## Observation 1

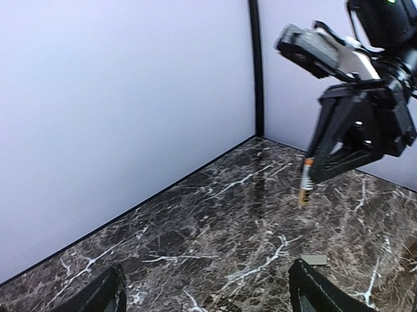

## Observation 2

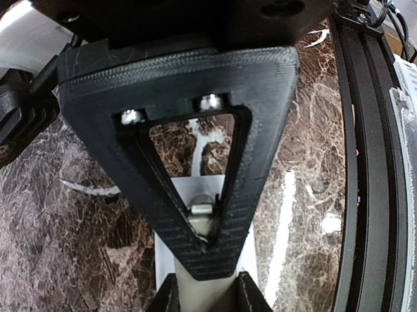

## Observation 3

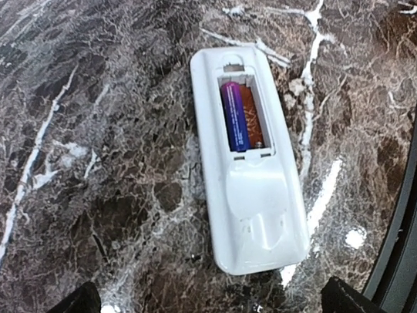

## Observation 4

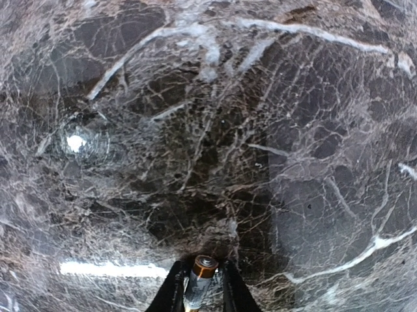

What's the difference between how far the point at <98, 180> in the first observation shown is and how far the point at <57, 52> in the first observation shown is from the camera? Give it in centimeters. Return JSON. {"result_cm": 16.4}
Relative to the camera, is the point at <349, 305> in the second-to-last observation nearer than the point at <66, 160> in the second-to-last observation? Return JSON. {"result": true}
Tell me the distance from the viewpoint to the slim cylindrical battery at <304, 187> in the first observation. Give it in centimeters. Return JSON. {"result_cm": 17.7}
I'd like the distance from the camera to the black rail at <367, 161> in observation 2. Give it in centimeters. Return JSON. {"result_cm": 14.8}
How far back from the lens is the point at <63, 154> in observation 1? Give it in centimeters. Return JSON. {"result_cm": 46.1}
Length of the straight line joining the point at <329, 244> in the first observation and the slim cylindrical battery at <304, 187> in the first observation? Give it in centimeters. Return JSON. {"result_cm": 35.1}
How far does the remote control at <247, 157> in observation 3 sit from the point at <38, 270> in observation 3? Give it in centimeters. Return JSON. {"result_cm": 13.8}
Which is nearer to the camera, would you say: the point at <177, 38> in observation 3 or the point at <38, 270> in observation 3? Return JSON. {"result": "point at <38, 270> in observation 3"}
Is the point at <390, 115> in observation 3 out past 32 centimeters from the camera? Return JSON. {"result": false}
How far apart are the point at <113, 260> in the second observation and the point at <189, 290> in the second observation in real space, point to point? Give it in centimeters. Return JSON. {"result_cm": 5.6}
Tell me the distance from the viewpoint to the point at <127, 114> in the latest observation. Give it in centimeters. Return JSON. {"result_cm": 8.4}
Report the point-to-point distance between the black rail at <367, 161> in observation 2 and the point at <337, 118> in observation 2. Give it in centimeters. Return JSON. {"result_cm": 4.0}
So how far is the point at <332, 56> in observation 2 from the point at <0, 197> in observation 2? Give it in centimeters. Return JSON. {"result_cm": 30.4}
